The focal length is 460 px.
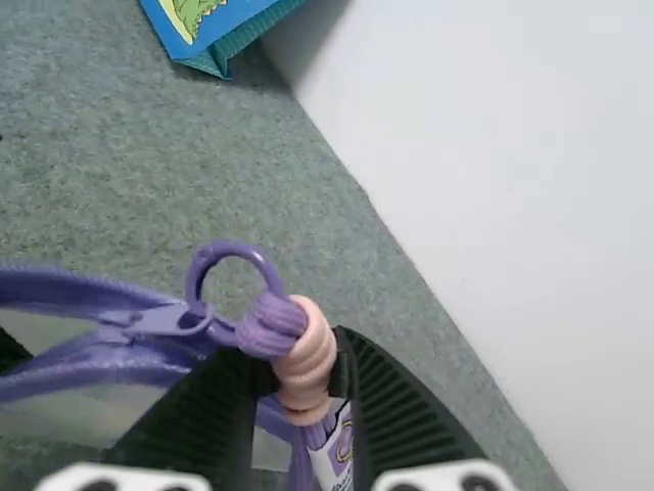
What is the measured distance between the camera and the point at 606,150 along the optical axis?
39.0cm

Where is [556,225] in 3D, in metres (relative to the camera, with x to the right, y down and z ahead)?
(0.203, -0.019, 0.429)

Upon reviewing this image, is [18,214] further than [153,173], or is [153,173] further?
[153,173]

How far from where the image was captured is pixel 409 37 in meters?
0.493

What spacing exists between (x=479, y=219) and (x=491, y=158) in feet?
0.207

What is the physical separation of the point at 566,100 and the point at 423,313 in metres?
0.246

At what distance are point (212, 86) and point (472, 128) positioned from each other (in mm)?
297

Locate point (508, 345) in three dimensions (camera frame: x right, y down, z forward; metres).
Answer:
(0.178, 0.103, 0.483)

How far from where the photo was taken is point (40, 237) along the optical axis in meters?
0.326

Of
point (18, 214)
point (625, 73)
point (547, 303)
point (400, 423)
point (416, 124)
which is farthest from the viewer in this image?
point (416, 124)

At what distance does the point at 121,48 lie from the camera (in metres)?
0.491

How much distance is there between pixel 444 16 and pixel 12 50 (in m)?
0.407

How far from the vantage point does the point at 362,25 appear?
530mm

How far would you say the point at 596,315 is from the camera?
1.379 ft

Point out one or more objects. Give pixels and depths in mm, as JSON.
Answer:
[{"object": "white wall", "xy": [511, 153], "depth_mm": 444}]

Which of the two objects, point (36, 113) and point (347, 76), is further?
point (347, 76)

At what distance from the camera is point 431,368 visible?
17.99 inches

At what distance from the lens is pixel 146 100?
0.464 m
